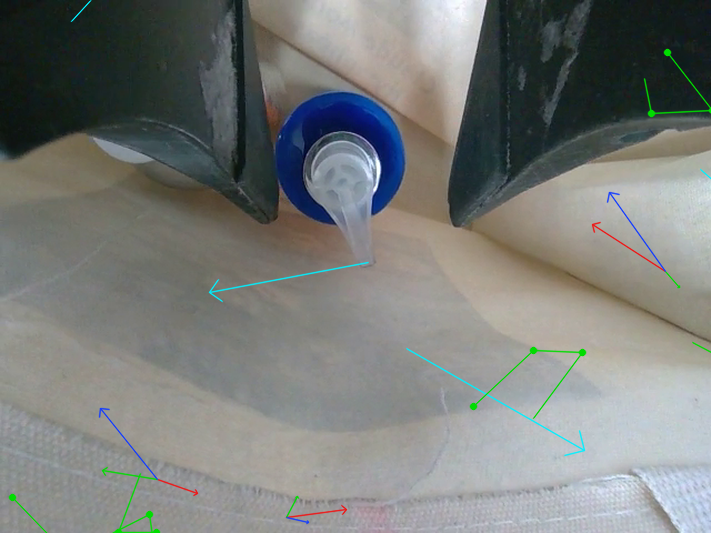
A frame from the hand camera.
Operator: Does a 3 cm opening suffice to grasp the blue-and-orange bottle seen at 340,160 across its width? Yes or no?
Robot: no
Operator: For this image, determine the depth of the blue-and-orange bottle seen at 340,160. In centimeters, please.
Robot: 14.1 cm
